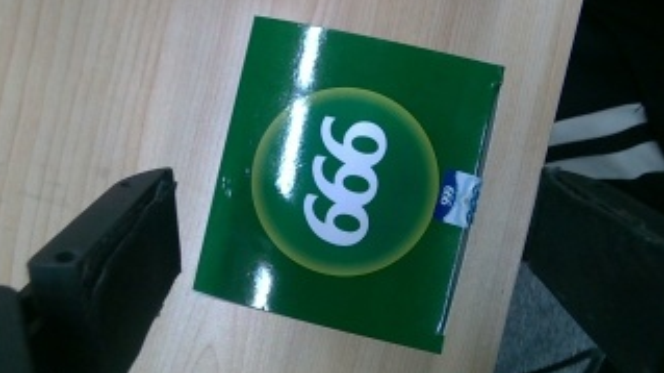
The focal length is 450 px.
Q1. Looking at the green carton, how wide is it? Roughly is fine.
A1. ~0.07 m

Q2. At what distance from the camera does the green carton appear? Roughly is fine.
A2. ~0.13 m

